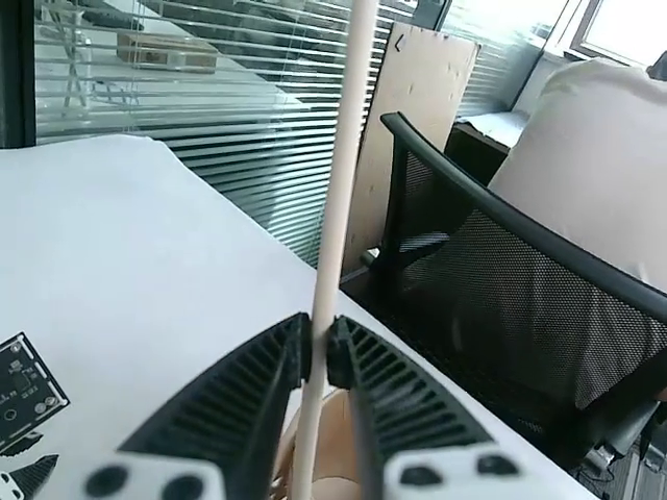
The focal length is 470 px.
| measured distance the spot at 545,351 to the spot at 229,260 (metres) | 0.447 |
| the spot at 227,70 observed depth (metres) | 0.905 |
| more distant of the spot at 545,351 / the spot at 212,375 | spot at 545,351 |
